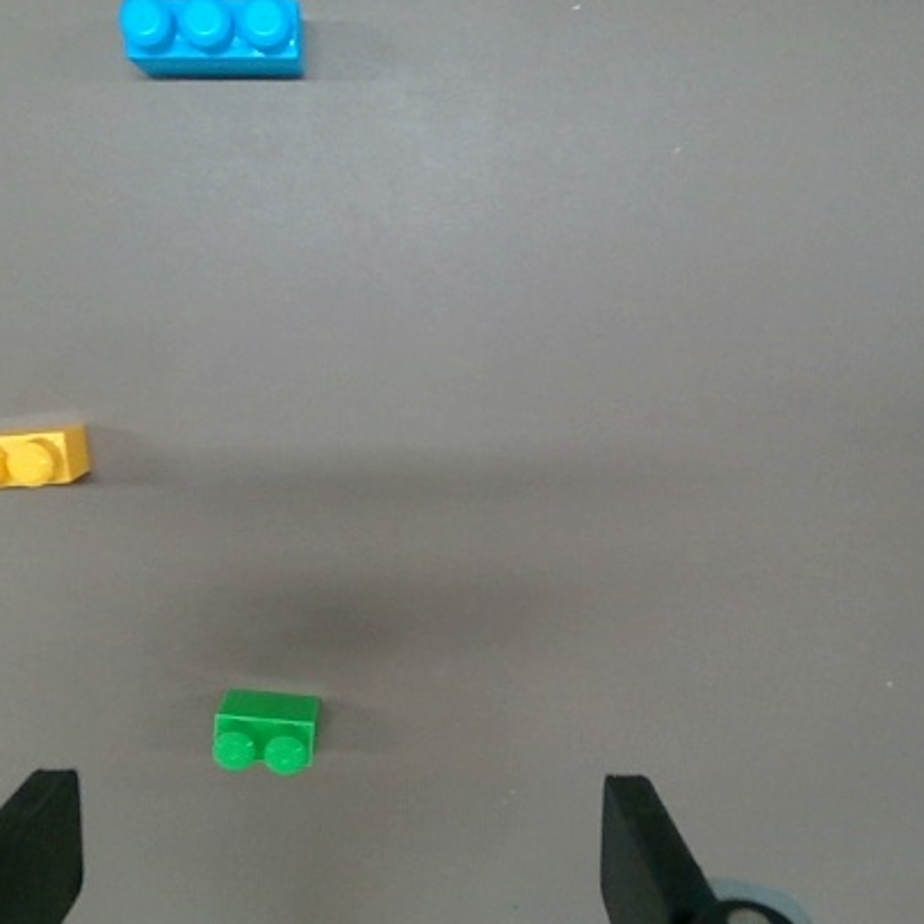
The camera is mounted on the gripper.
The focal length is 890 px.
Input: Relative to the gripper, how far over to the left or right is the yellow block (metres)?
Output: 0.213 m left
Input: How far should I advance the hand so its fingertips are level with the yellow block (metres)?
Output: ~0.350 m
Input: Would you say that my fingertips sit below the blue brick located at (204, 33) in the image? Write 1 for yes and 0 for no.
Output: 1
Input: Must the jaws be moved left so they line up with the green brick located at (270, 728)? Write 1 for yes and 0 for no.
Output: 1
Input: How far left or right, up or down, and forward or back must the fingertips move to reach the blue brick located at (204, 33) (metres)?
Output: 0.096 m left, 0.262 m up, 0.330 m forward
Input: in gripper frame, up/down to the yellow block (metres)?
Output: 0.031 m up
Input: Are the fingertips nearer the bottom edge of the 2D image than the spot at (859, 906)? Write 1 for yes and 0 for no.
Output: 0
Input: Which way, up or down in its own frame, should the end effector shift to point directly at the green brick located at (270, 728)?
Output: down
